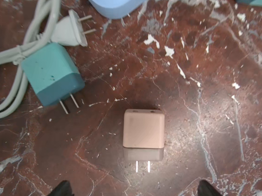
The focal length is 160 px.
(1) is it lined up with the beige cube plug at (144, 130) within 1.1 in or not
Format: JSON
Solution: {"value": true}
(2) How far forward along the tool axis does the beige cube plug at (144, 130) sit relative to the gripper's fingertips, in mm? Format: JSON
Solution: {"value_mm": 63}
